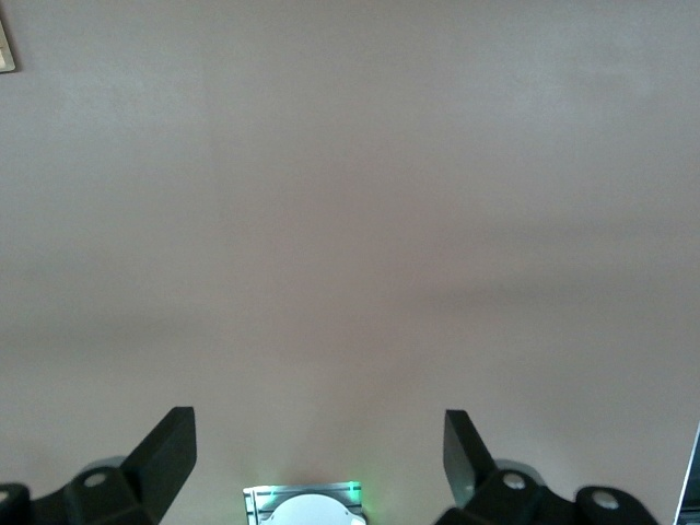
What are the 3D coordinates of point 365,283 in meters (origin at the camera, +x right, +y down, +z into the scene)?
(0.019, 0.028, 0.609)

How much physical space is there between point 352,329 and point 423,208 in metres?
0.205

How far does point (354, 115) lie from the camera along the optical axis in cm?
54.2

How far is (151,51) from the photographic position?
1.673 feet

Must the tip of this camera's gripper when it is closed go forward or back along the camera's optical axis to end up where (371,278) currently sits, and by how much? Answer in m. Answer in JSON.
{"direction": "forward", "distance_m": 0.443}

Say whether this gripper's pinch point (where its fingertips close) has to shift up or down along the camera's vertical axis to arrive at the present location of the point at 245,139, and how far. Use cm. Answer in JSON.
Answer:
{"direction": "up", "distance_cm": 22.1}

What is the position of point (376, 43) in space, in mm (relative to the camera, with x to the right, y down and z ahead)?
(30, -272, 518)

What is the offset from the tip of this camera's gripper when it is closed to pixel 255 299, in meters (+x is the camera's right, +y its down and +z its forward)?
(-0.129, -0.010, 0.445)

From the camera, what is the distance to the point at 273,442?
681 millimetres

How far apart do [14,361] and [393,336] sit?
56.2 cm

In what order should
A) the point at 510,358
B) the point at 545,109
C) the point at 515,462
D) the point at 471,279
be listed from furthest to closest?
the point at 515,462 → the point at 510,358 → the point at 471,279 → the point at 545,109

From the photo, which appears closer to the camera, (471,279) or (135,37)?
(135,37)

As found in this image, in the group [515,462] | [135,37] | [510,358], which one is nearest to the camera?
[135,37]

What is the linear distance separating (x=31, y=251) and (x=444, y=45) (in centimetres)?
61.1

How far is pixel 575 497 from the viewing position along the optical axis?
0.100 meters

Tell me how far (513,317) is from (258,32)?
1.715 feet

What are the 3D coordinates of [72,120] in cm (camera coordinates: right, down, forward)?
(-35.3, -18.1, 52.8)

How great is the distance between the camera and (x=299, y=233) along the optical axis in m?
0.583

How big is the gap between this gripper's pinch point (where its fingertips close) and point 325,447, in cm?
57.8

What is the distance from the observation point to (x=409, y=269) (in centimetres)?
60.6

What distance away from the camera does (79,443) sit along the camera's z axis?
66.6 cm

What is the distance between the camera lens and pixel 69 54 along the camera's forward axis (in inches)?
19.95

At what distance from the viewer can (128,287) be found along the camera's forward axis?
595 mm

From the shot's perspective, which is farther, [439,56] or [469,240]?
[469,240]

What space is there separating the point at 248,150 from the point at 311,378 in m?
0.347

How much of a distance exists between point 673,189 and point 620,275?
0.136 meters
